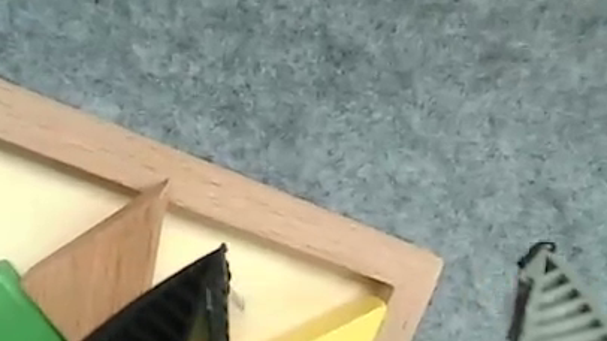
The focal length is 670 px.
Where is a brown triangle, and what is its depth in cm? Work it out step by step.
Pixel: (102, 271)
Edges: (45, 312), (160, 225)
Size in pixels = sqrt((160 - 45)**2 + (312 - 225)**2) = 144 px
Real size ~ 2.8 cm
Depth = focal length * real size / size in pixels = 670 * 2.8 / 144 = 13.0 cm
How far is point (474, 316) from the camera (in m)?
0.166
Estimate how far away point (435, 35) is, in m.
0.153
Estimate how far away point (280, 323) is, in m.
0.151
